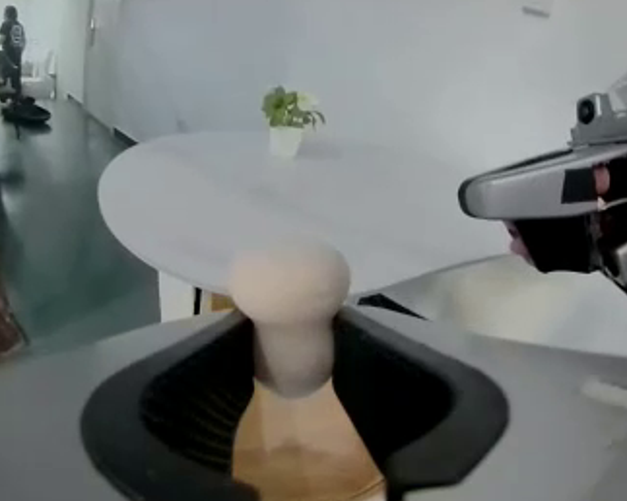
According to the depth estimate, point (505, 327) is 870 millimetres from the camera.
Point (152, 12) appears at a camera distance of 1494 millimetres.
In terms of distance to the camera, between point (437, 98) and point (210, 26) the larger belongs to point (210, 26).
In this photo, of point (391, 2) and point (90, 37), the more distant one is point (90, 37).
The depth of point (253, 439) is 364 millimetres.
